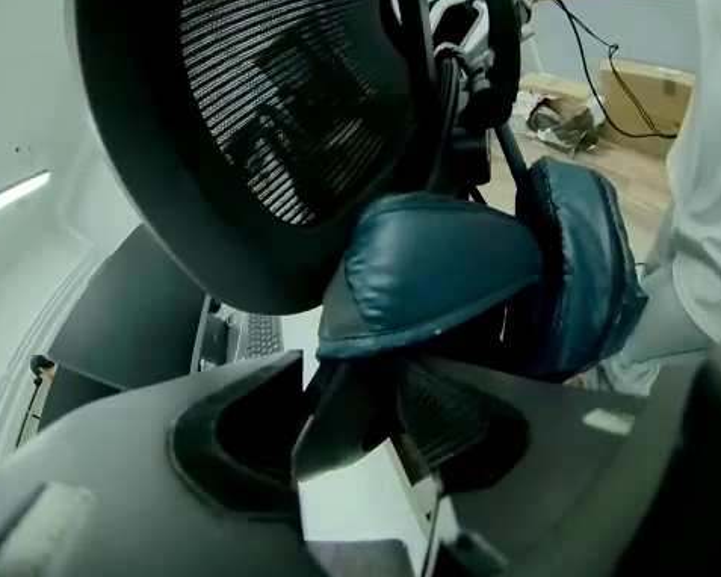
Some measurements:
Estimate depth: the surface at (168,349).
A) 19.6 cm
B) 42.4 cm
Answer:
B
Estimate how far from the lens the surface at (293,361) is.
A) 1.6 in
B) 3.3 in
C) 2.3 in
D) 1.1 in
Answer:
B
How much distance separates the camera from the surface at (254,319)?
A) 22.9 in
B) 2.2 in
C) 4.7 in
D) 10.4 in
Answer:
A
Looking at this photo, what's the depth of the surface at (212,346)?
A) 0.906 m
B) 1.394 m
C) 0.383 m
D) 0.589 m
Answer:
D
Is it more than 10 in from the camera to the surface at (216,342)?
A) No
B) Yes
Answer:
B
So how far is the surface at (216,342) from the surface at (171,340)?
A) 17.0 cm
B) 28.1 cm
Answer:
A
